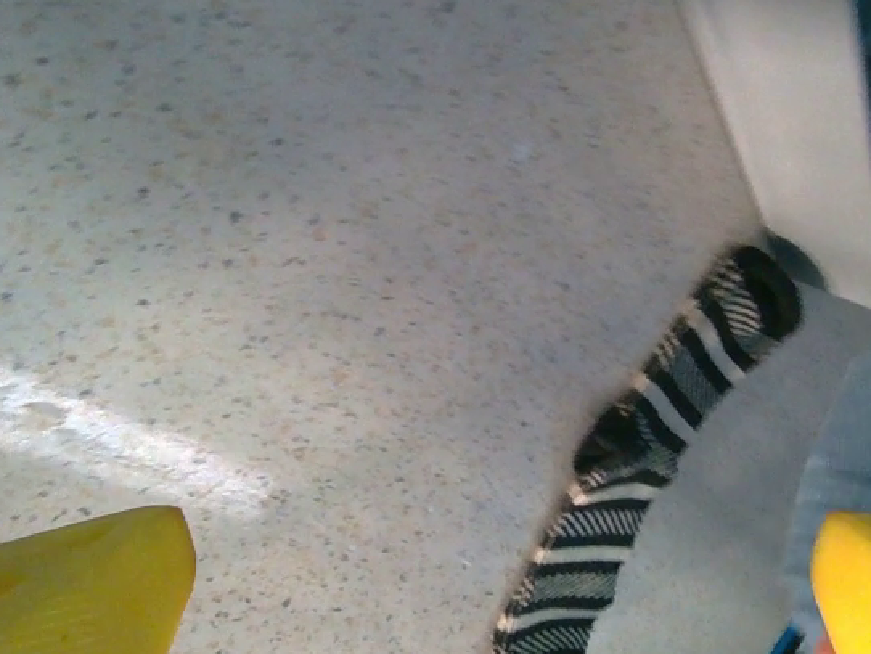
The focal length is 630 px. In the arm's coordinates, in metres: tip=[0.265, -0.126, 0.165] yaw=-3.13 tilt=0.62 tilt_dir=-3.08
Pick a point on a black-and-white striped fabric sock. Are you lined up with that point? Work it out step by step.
Black-and-white striped fabric sock: pixel (743, 307)
Spot straight below the gripper: (233, 252)
Gap right in the picture ~ 0.271 m
Gap up in the picture ~ -0.084 m
Picture right, in the arm's axes = (cos(yaw), sin(yaw)) = (cos(-3.13), sin(-3.13)) = (-1.000, -0.012)
Picture up, in the arm's axes = (-sin(yaw), cos(yaw)) = (0.012, -1.000)
Move = gap right * picture right + gap up * picture up = 0.271 * (-1.000, -0.012) + (-0.084) * (0.012, -1.000) = (-0.272, 0.081) m
Goal = tip + move = (0.265, -0.126) + (-0.272, 0.081) = (-0.007, -0.045) m
Distance to move = sqrt((-0.272)**2 + 0.081**2) = 0.284 m
Lined up (within 0.02 m)? 0.284 >= 0.02, so no
